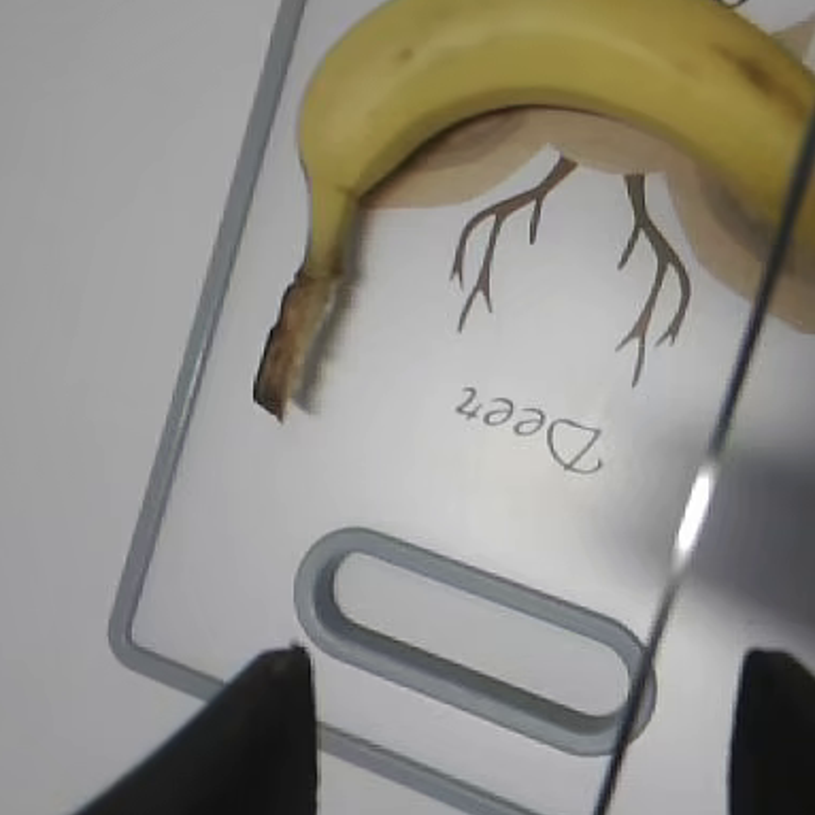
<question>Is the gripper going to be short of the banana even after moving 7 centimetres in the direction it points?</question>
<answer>Yes.</answer>
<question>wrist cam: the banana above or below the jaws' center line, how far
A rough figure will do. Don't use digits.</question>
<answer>Seven centimetres up.</answer>
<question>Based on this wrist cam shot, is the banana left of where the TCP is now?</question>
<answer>No.</answer>
